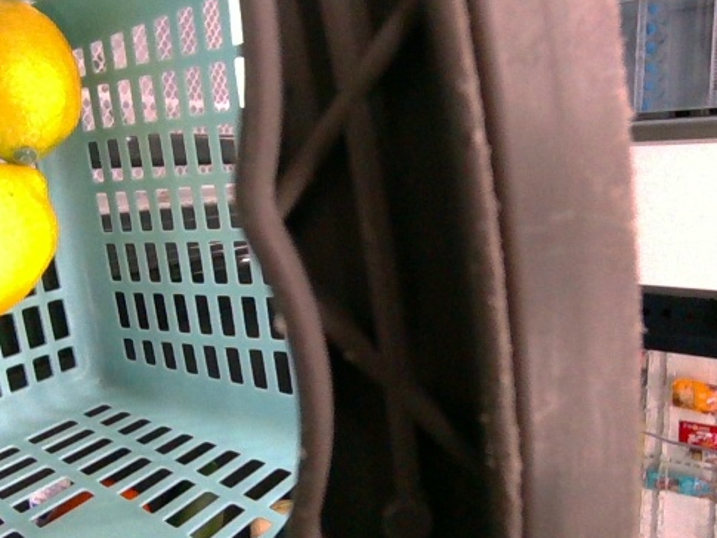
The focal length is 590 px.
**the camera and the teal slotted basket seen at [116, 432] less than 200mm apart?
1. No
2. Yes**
1

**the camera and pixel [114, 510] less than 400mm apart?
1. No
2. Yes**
2

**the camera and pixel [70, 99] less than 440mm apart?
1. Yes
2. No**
1

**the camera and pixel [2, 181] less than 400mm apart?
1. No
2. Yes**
2

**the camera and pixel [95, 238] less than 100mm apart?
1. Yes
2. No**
2

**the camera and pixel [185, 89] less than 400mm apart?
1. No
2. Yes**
2

